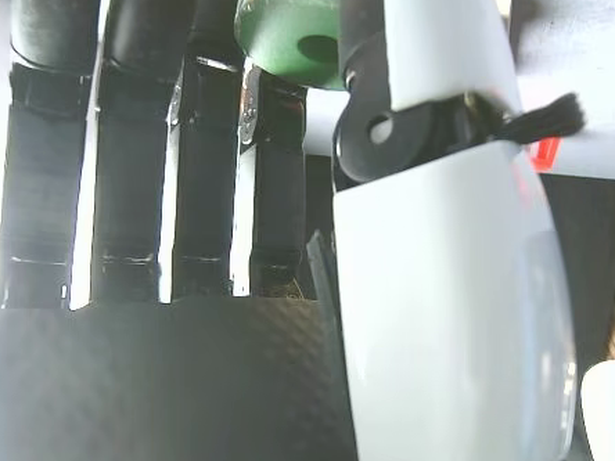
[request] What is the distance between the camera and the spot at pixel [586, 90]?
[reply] 12.6 inches from the camera.
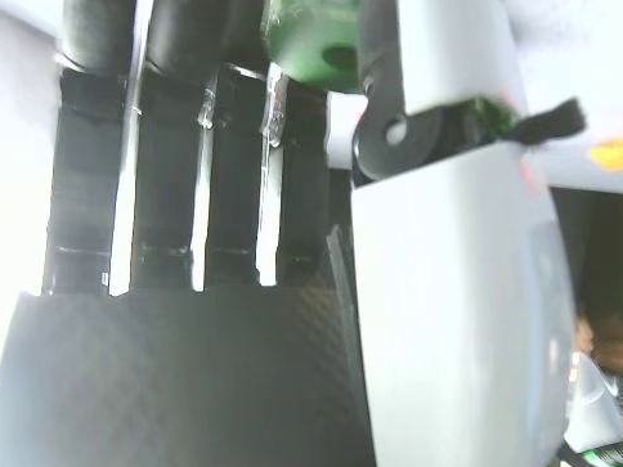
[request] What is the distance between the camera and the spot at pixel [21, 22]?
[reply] 12.4 inches from the camera.
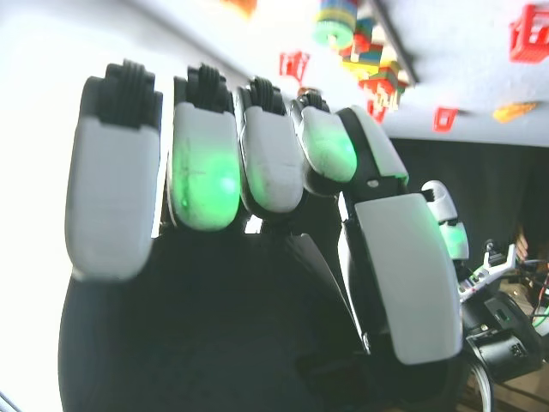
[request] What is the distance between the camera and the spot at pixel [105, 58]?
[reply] 14.6 inches from the camera.
